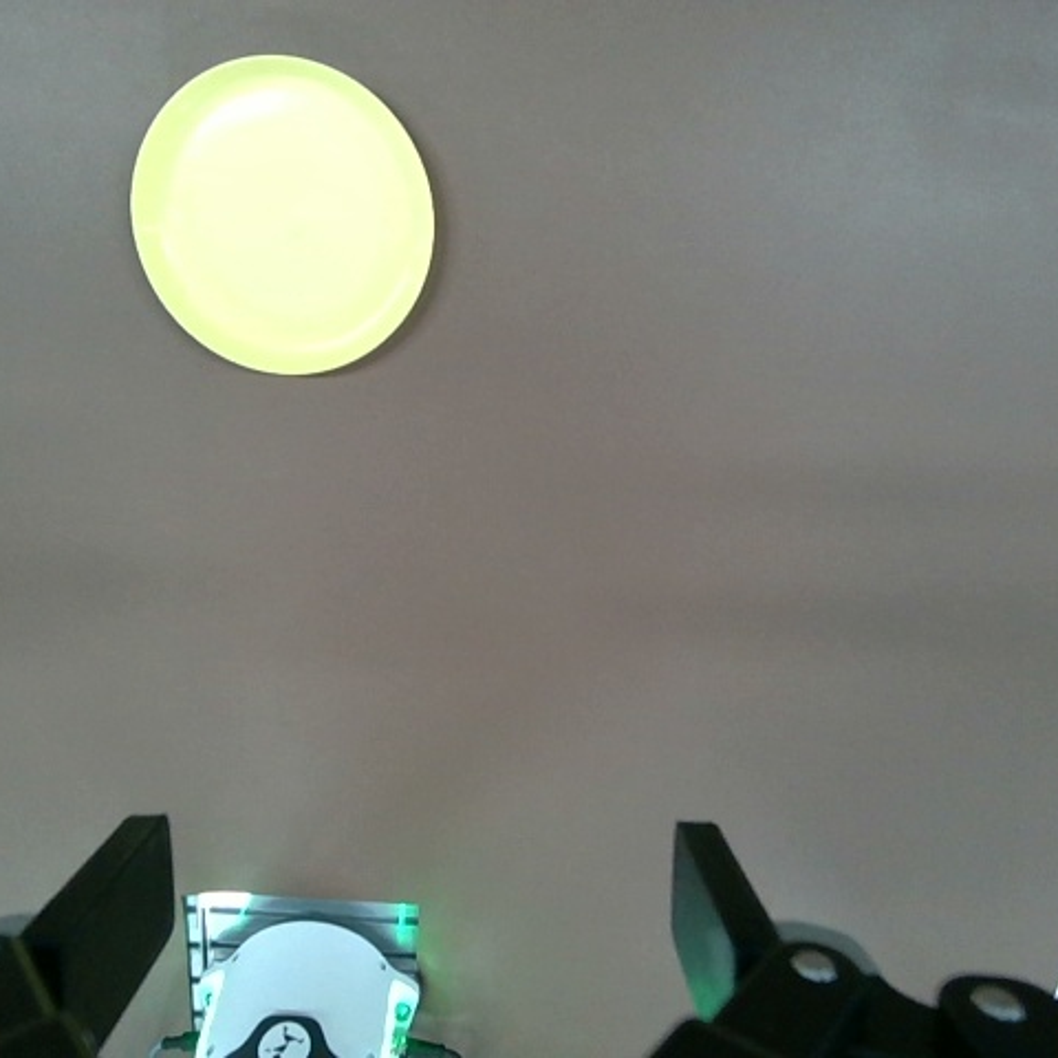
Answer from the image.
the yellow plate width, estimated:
186 mm
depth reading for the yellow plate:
527 mm
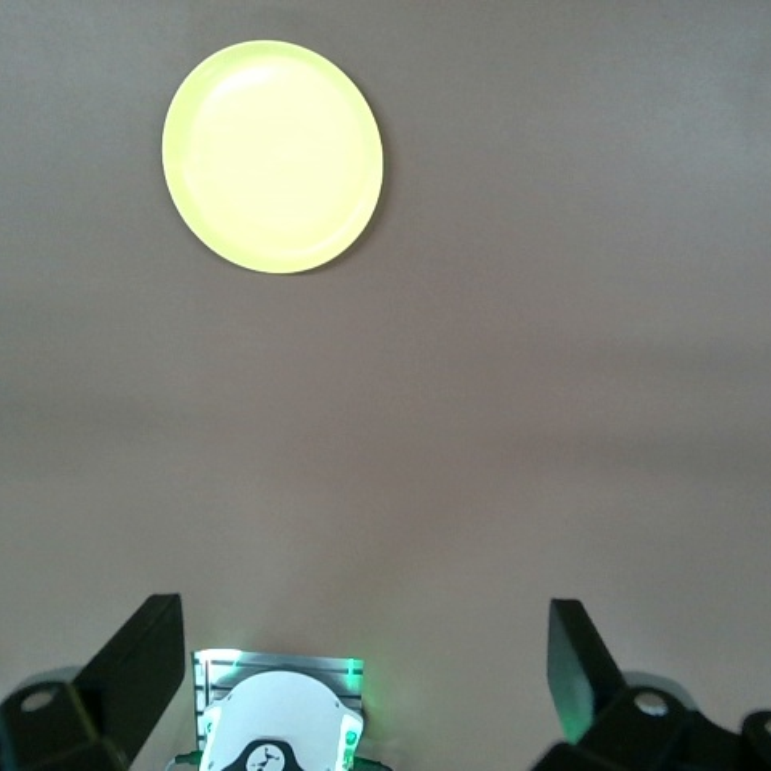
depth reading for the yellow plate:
528 mm
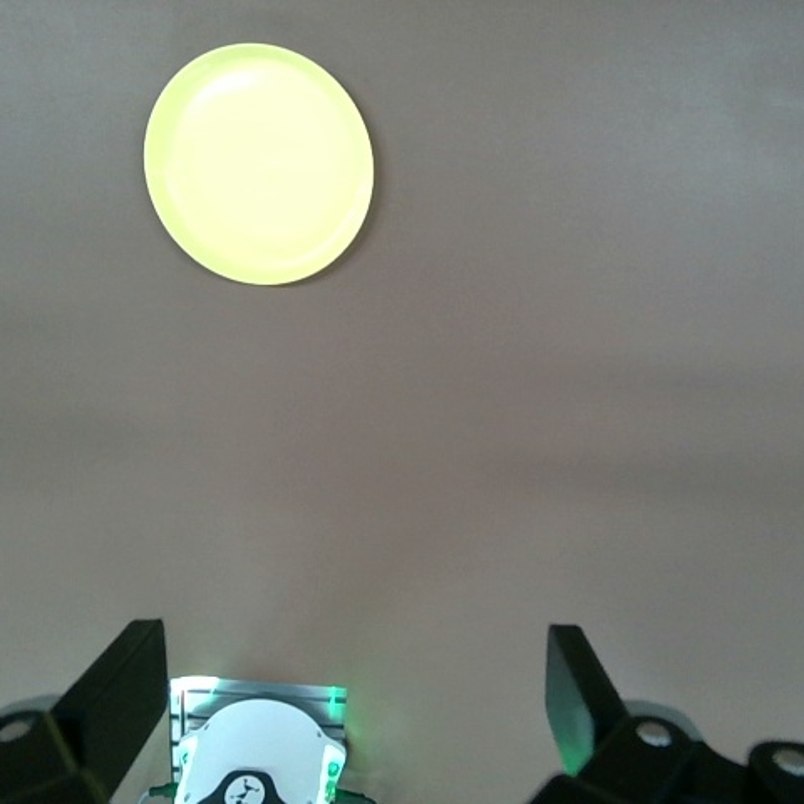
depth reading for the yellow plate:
532 mm
